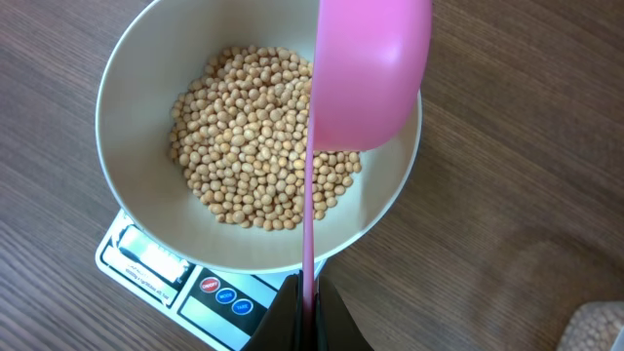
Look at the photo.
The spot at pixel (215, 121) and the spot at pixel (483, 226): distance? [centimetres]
21.8 cm.

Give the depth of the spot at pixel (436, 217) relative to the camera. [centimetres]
25.2 cm.

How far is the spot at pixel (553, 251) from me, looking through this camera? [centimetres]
24.7 cm.

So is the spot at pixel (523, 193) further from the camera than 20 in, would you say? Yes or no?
No.

